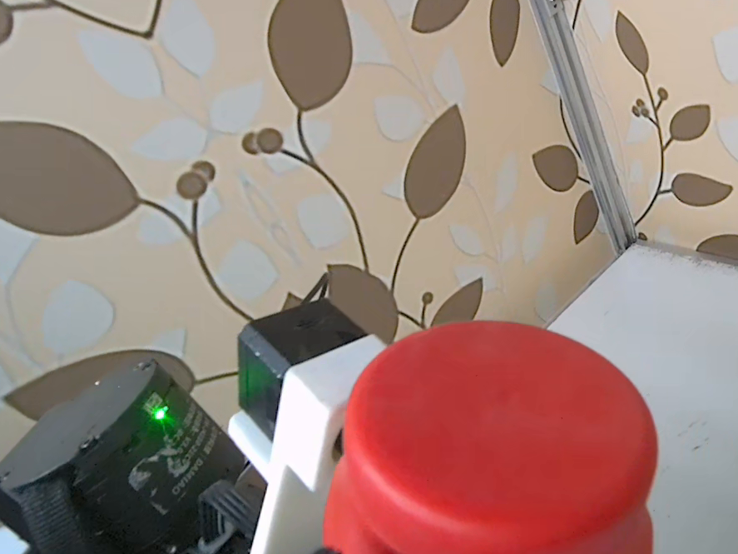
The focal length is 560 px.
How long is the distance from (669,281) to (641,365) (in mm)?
160

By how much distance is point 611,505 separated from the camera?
86mm

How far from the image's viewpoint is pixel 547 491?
0.291 ft

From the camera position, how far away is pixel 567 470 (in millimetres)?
91

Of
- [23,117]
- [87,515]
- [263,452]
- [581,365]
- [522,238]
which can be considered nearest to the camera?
[581,365]

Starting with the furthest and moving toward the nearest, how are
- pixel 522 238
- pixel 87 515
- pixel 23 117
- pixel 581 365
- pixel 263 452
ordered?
pixel 522 238, pixel 23 117, pixel 87 515, pixel 263 452, pixel 581 365

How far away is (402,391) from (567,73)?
2.647 ft

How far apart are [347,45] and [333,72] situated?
0.116 ft

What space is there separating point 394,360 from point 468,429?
0.076ft

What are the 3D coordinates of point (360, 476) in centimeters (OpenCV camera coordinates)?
(0.0, 3.1, 9.9)

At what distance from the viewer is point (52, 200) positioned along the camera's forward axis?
25.35 inches

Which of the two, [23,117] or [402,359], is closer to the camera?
[402,359]

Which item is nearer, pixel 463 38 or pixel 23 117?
pixel 23 117

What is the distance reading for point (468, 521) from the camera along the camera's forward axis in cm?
8.8

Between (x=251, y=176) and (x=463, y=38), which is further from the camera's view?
(x=463, y=38)

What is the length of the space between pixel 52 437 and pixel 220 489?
0.228 ft

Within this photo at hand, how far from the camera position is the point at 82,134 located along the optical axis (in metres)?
0.640

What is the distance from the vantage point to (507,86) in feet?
2.581

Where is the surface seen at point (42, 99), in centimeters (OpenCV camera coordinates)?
(-28.7, -15.5, 62.6)

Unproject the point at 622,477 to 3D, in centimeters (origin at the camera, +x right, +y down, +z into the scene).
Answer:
(4.3, 3.2, 8.9)

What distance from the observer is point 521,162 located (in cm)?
82.1

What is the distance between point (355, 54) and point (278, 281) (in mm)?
272

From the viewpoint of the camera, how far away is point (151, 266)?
68.3cm
